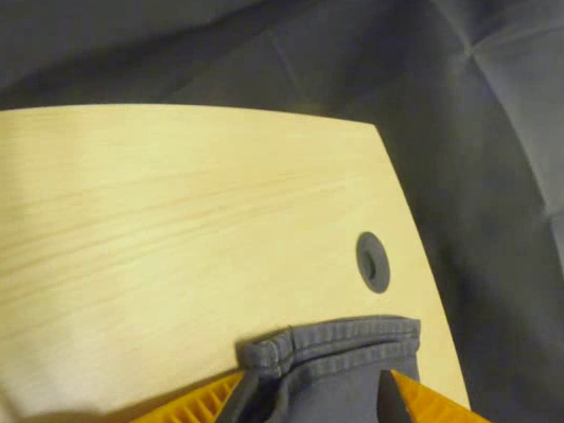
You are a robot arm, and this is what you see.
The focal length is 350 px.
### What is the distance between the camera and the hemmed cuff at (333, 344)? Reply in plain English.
It's about 17.1 centimeters away.

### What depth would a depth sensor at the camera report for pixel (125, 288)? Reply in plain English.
It's 11.8 centimeters away.

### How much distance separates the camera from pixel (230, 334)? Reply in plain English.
It's about 14.2 centimeters away.

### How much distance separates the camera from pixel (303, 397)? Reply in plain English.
That's 14.0 centimeters.

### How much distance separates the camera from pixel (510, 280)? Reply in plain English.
Approximately 50.1 centimeters.

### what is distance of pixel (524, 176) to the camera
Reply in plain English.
Pixel (524, 176) sits about 47.9 centimeters away.

